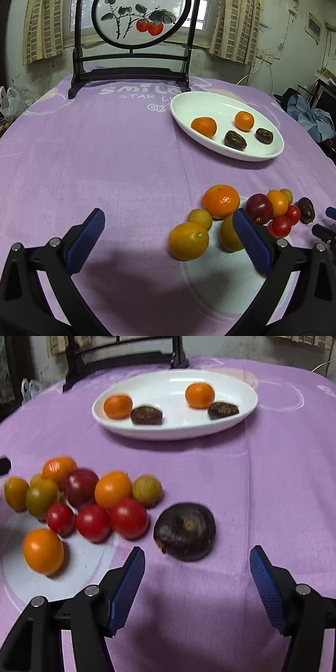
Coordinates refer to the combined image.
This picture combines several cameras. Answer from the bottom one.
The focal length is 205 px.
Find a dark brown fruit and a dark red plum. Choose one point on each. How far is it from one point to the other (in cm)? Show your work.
Dark brown fruit: pixel (184, 532), depth ~ 13.4 cm
Dark red plum: pixel (81, 486), depth ~ 16.0 cm
Gap across the image ~ 10.1 cm
Depth gap = 16.0 - 13.4 = 2.6 cm
Straight-line distance = sqrt(gap across the image**2 + depth gap**2) = sqrt(10.1**2 + 2.6**2) = 10.4 cm
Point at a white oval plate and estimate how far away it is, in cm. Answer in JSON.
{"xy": [247, 410], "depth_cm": 23.2}
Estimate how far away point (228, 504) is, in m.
0.18
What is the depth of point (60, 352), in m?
0.72
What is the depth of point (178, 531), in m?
0.13
